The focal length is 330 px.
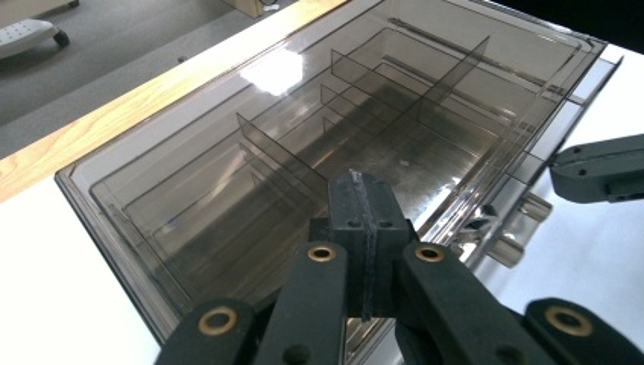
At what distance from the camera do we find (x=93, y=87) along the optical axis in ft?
4.175

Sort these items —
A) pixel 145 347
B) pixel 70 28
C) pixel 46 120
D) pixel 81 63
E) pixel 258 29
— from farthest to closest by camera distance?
1. pixel 70 28
2. pixel 81 63
3. pixel 46 120
4. pixel 258 29
5. pixel 145 347

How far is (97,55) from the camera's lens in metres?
1.388

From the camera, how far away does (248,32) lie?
393 millimetres

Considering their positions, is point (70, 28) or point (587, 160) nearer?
point (587, 160)

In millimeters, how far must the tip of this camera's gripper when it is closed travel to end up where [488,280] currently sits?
140

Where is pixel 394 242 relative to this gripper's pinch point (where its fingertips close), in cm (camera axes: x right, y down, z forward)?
(0.8, 0.7, -3.3)

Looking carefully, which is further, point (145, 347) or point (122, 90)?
point (122, 90)

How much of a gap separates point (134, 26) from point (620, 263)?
1.838 meters

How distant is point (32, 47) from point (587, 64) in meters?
1.961

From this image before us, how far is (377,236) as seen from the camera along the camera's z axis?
0.080 m

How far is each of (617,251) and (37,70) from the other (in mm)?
1835

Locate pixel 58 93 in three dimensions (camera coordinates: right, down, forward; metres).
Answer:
(-1.014, -0.342, 1.256)

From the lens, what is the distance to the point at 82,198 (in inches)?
4.92

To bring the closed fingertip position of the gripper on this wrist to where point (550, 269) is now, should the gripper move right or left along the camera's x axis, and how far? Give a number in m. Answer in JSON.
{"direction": "right", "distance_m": 0.134}

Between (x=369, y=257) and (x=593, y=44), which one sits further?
(x=593, y=44)

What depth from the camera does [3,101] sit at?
1.238 metres

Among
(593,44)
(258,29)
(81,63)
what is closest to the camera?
(593,44)

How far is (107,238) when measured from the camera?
11.4cm

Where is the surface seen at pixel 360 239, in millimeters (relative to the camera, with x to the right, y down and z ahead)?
(9, 14, 81)

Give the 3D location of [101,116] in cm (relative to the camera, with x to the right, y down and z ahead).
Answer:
(-21.9, -6.6, 32.4)

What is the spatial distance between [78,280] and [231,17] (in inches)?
61.71

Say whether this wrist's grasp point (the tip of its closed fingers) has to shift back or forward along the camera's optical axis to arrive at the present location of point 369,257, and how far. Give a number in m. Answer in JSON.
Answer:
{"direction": "back", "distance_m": 0.032}

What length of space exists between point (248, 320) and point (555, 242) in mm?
231

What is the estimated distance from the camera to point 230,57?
36.4 centimetres

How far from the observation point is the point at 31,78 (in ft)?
4.300

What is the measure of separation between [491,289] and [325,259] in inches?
6.82
